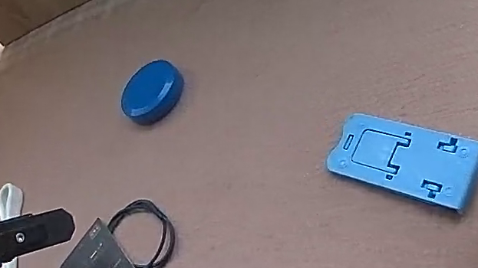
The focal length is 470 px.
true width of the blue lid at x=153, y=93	1.9 inches
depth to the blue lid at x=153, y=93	12.5 inches
